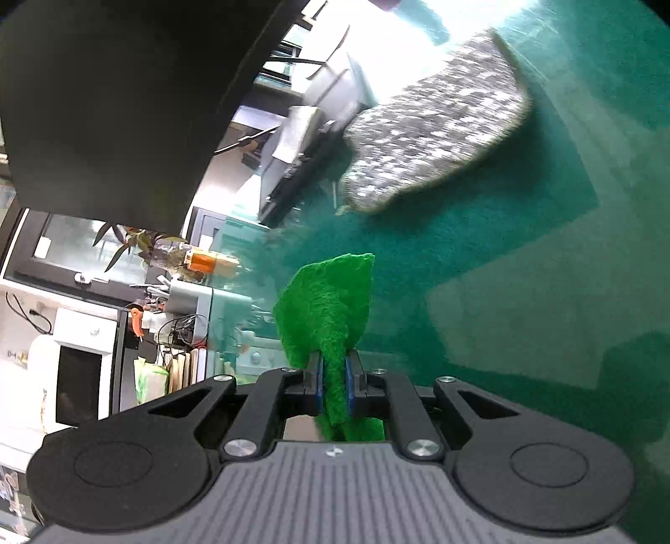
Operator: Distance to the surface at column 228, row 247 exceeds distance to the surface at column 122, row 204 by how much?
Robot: Just about 18.2 cm.
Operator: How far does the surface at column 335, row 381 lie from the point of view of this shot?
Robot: 12.7 cm or so.
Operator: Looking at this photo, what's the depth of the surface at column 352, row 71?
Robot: Approximately 29.3 cm.
